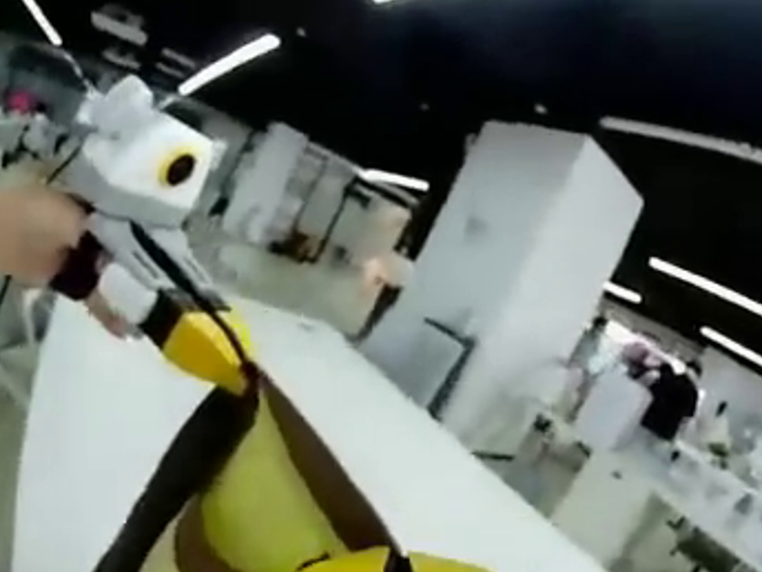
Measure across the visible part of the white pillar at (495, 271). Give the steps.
True size ≈ 140.9 cm
Opposite edges: (431, 237), (587, 320)
Size in pixels = √((587 − 431)² + (320 − 237)²) = 177 px
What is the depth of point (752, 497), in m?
1.801
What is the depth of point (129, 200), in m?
0.230
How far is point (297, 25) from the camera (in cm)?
350.0
